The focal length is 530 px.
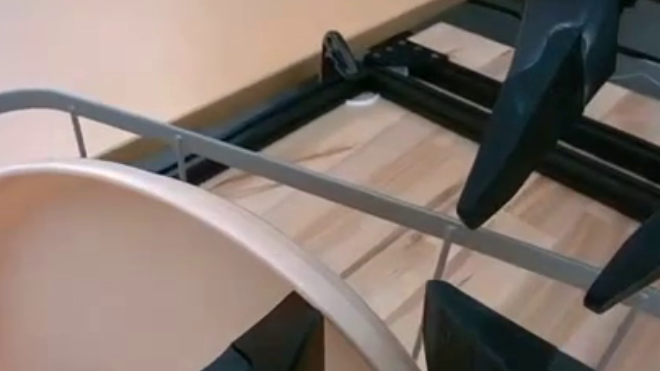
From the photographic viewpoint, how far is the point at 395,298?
13.17 inches

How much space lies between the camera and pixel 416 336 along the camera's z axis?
31.3 centimetres

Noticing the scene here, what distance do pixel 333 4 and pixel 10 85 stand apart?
1.324 feet

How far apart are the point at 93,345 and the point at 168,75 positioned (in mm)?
455

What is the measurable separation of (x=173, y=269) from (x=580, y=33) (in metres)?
0.118

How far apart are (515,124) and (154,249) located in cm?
9.7

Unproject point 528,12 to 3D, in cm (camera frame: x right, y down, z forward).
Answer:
(5.2, -4.5, 14.2)

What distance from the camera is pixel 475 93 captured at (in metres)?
0.505

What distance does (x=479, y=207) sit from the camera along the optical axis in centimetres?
13.8

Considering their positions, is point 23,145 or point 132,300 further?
point 23,145

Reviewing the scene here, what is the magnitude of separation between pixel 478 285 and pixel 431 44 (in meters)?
0.345

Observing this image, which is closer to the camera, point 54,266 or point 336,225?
point 54,266

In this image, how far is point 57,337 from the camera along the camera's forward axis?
5.89 inches

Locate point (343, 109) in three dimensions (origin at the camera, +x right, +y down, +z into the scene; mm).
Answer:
(12, -71, 502)

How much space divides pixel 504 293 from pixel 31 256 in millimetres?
281

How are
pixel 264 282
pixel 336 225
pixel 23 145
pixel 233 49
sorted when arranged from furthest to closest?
pixel 233 49 → pixel 23 145 → pixel 336 225 → pixel 264 282

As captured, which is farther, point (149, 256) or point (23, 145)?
point (23, 145)

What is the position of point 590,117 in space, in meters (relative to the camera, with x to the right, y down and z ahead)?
(0.224, -0.058, 0.463)

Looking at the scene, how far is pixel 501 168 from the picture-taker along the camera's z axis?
134 millimetres

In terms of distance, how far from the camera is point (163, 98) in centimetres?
52.4

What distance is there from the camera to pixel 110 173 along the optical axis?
0.380ft

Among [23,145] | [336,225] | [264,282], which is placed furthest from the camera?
[23,145]

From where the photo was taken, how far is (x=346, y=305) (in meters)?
0.094
